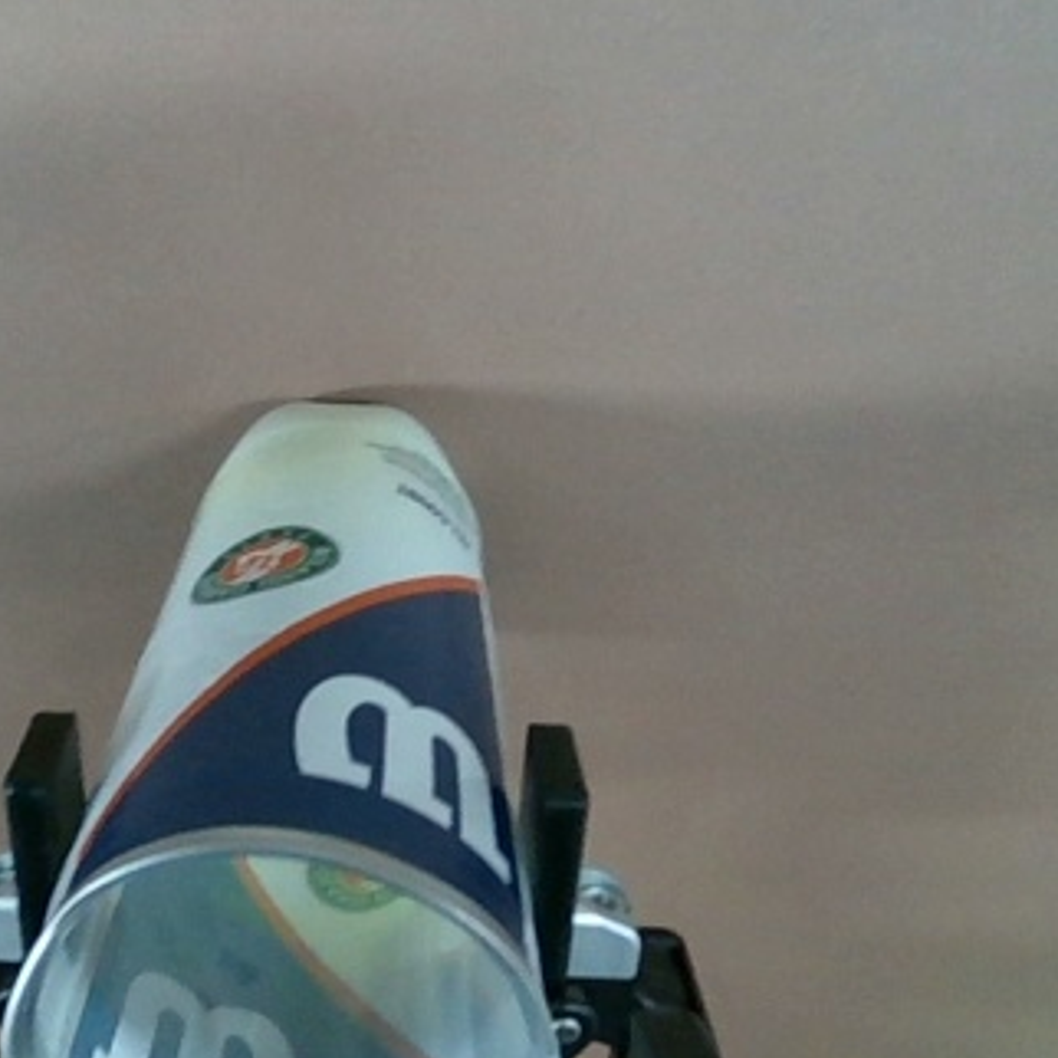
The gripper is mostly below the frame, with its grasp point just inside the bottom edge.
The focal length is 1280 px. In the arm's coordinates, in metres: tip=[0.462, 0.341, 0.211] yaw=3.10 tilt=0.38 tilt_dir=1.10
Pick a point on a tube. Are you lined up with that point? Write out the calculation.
Tube: at (330, 770)
Where the gripper would land: (284, 947)
Gap right in the picture ≈ 0.007 m
Gap up in the picture ≈ 0.030 m
Picture right, in the arm's axes = (cos(yaw), sin(yaw)) = (cos(3.10), sin(3.10)) = (-0.999, 0.042)
Picture up, in the arm's axes = (-sin(yaw), cos(yaw)) = (-0.042, -0.999)
Move = gap right × picture right + gap up × picture up = 0.007 × (-0.999, 0.042) + 0.030 × (-0.042, -0.999) = (-0.008, -0.030) m
Target = tip + move = (0.462, 0.341) + (-0.008, -0.030) = (0.454, 0.311) m
Length of the move = √((-0.008)² + (-0.030)²) = 0.031 m
Lined up (within 0.02 m)? 0.031 ≥ 0.02, so no
